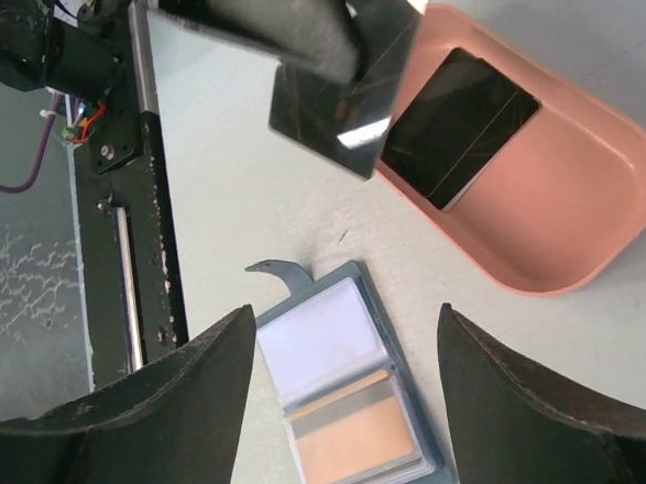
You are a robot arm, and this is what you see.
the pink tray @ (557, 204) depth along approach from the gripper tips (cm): 11.7
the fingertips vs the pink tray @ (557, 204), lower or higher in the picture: lower
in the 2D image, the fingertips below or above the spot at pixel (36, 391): above
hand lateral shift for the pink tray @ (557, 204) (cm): 12.2 to the right
